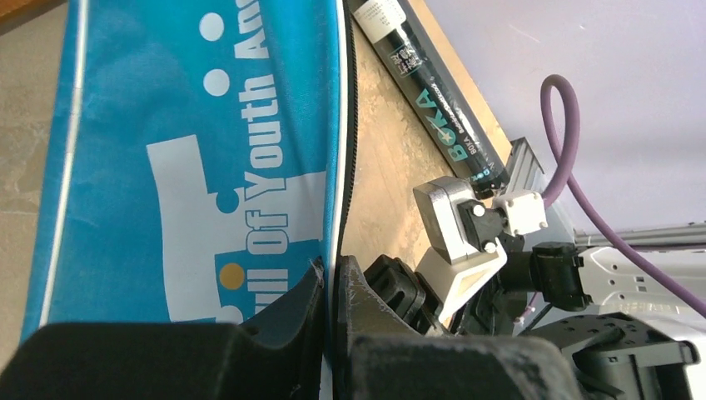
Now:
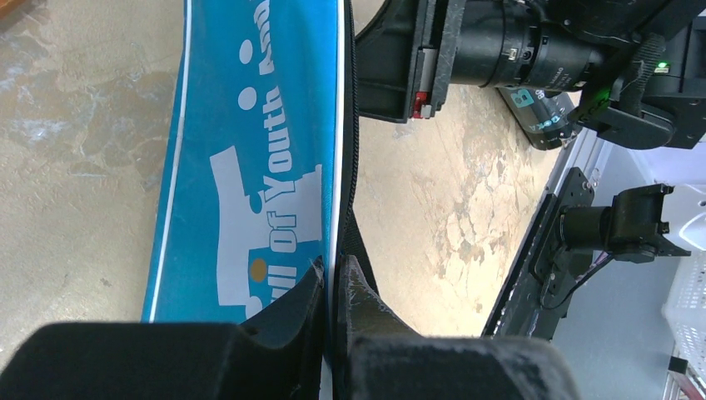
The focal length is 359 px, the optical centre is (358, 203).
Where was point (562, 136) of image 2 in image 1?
[493, 187]
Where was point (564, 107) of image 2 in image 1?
[493, 161]
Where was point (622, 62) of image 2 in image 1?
moved
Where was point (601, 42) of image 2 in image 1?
moved
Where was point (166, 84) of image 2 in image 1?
hidden
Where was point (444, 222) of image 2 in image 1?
hidden
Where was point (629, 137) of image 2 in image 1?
moved
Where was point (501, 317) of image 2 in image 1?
hidden
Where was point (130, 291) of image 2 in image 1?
hidden
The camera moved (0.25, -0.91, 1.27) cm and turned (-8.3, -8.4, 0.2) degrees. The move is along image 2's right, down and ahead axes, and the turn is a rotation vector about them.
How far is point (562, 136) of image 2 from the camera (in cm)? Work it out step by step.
In image 1: (493, 187)
Lens distortion: small
Corrected for the turn = (493, 187) rotated by (8.3, 8.4, -0.2) degrees = (560, 130)
Parallax in y = 130 - 136 = -6 px, too small to triangulate
Depth ≈ 47.1 cm
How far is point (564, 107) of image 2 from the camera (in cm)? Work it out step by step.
In image 1: (493, 161)
Lens distortion: small
Corrected for the turn = (493, 161) rotated by (8.3, 8.4, -0.2) degrees = (562, 101)
Parallax in y = 101 - 107 = -6 px, too small to triangulate
Depth ≈ 45.8 cm
